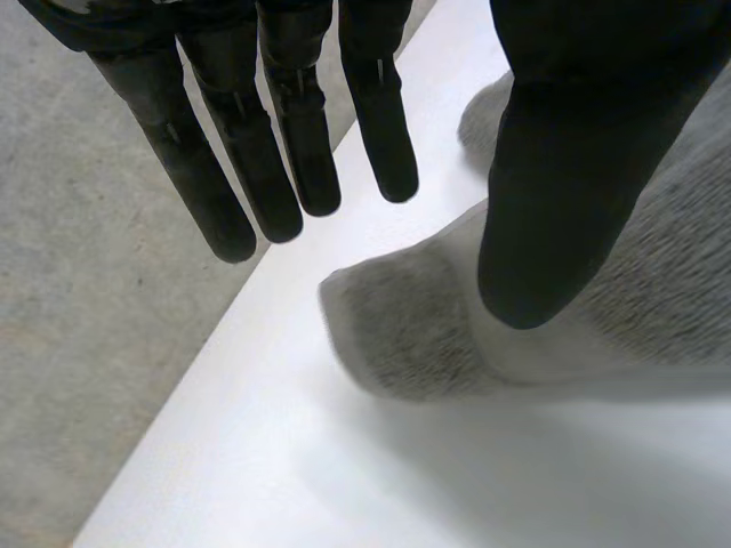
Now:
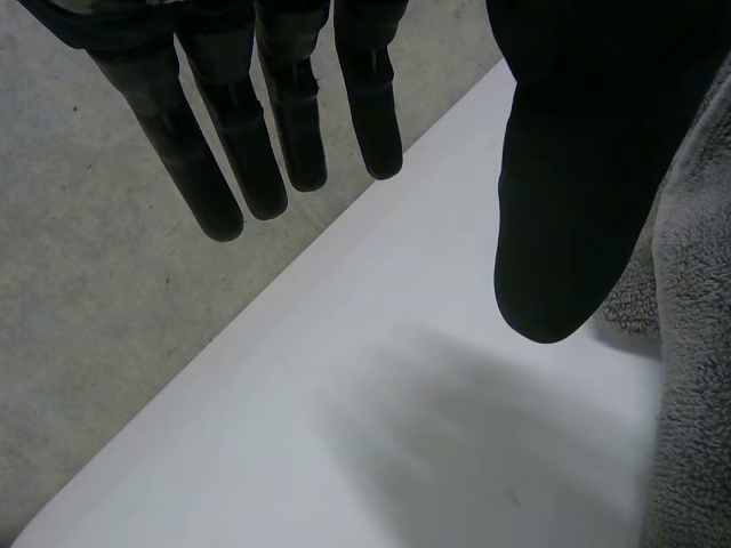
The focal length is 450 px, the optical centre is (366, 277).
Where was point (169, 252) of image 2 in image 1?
[135, 248]
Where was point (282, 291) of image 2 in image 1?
[280, 266]
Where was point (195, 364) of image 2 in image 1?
[196, 370]
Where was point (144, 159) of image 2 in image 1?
[79, 140]
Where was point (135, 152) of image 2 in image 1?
[66, 133]
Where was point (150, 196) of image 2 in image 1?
[97, 185]
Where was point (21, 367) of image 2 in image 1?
out of view
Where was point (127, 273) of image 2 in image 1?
[89, 281]
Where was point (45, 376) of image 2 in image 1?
[13, 424]
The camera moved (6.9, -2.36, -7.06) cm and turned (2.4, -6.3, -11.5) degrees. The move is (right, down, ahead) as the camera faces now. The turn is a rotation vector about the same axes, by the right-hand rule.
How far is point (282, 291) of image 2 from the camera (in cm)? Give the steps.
In image 1: (280, 266)
Lens distortion: small
With the camera's turn undone = (280, 266) rotated by (-2.4, 6.3, 11.5) degrees = (332, 273)
Parallax in x = 332 − 282 = 50 px
Pixels from centre = 332 − 366 = -34 px
Depth = (focal length × move right − pixels from centre × move ahead) ÷ parallax = (450 × 6.9 − (-34) × (-7.06)) ÷ 50 = (3105 − 240.04) ÷ 50 = 2864.96 ÷ 50 = 57.3 cm
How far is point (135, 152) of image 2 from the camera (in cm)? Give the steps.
In image 1: (66, 133)
Lens distortion: small
With the camera's turn undone = (66, 133) rotated by (-2.4, 6.3, 11.5) degrees = (166, 113)
Parallax in y = 113 − 152 = -39 px
Pixels from centre = 113 − 277 = -164 px
Depth = (focal length × move down − pixels from centre × move ahead) ÷ parallax = (450 × (-2.36) − (-164) × (-7.06)) ÷ (-39) = (-1062 − 1157.84) ÷ (-39) = -2219.84 ÷ (-39) = 56.9 cm
